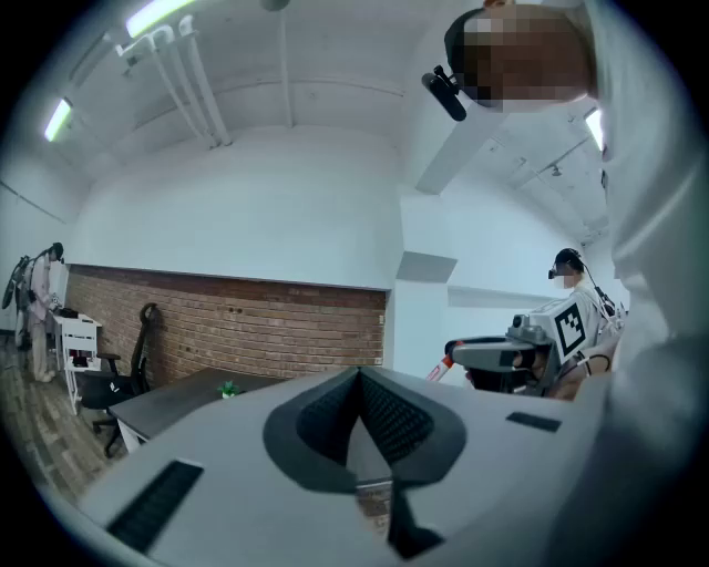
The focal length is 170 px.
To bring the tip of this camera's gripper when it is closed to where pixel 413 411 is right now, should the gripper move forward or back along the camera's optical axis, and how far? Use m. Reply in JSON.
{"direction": "back", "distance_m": 0.049}

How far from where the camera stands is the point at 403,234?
98.0 centimetres

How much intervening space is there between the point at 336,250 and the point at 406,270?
0.483 metres

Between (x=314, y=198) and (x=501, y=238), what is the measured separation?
74.85 inches

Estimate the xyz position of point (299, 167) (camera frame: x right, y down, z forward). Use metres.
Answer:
(-0.475, -0.989, 1.212)

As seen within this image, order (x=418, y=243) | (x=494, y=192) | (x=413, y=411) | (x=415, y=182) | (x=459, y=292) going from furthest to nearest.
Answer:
1. (x=494, y=192)
2. (x=459, y=292)
3. (x=415, y=182)
4. (x=418, y=243)
5. (x=413, y=411)

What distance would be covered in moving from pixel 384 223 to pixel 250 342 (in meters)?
1.320

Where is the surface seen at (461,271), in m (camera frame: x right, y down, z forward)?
(0.873, -0.101, 1.247)

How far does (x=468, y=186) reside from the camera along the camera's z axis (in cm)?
148.7

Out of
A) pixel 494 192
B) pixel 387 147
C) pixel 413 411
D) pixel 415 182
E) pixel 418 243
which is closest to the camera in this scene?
pixel 413 411

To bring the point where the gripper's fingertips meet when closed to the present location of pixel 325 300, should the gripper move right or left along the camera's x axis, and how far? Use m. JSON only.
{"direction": "left", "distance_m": 0.226}

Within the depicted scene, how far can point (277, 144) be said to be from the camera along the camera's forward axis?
1239mm

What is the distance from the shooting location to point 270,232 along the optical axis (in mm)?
1069

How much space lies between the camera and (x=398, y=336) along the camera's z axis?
101.2 centimetres

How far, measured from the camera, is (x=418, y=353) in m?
1.009

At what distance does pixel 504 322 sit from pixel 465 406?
1992 mm

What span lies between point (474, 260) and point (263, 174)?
1973mm

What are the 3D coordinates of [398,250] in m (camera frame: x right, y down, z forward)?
(0.272, -0.213, 1.038)

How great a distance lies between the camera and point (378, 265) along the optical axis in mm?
1147

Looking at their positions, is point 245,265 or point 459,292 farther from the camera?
point 459,292

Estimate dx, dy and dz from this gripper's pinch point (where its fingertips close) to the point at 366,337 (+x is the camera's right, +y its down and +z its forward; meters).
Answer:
(0.067, 0.332, 1.065)

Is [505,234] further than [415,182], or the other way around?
[505,234]

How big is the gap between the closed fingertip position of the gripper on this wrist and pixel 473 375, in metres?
0.220

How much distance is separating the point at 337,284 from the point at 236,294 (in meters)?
0.760

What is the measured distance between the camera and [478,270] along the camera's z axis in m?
1.284

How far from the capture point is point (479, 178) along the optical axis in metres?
1.573
